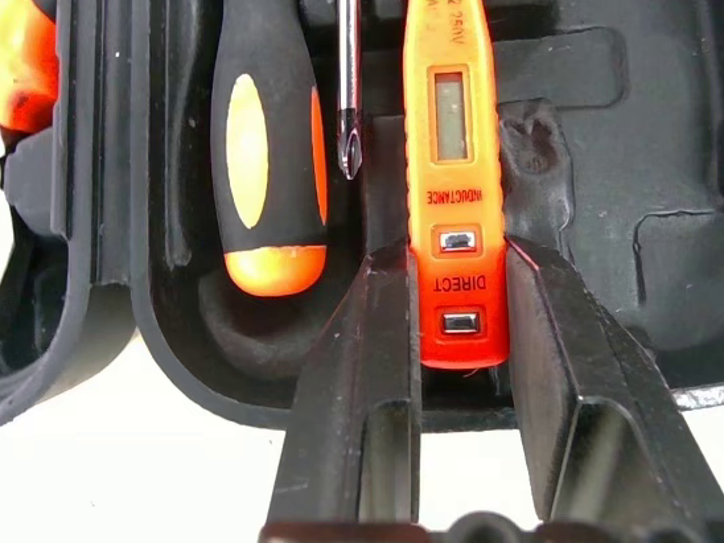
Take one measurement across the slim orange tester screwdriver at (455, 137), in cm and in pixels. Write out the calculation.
Physical span ≈ 1.7 cm
Edge pixels: (407, 140), (496, 136)
Span in the image = √((496 - 407)² + (140 - 136)²) = 89 px
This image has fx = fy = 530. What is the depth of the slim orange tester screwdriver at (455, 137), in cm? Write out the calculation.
Distance = focal length · physical span / span in the image = 530 · 1.7 / 89 = 10.1 cm
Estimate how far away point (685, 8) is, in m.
0.119
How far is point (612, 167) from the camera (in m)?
0.117
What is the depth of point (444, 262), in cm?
9.2
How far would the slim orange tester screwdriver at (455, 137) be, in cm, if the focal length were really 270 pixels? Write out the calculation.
Distance = focal length · physical span / span in the image = 270 · 1.7 / 89 = 5.2 cm
